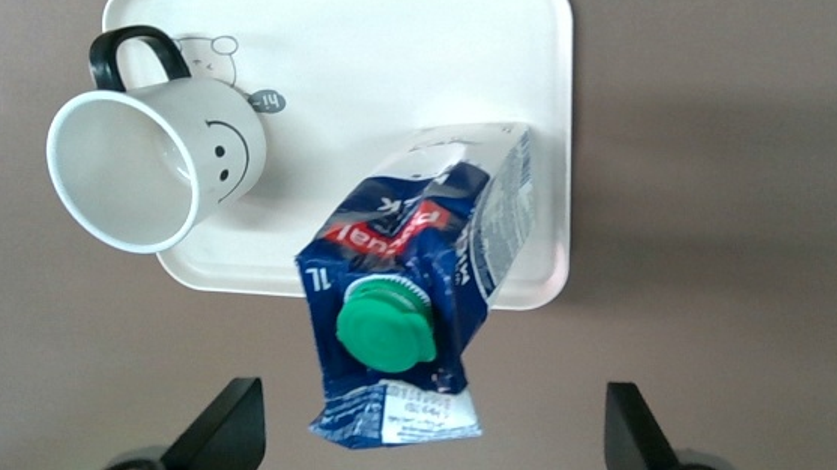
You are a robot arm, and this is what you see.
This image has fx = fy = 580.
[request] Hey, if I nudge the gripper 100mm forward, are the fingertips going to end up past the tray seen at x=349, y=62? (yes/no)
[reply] No
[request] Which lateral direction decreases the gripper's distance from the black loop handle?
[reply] left
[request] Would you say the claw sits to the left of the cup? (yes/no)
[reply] No
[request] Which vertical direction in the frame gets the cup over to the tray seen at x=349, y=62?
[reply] up
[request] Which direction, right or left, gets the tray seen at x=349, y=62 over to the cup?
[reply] left
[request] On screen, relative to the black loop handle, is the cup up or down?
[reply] down
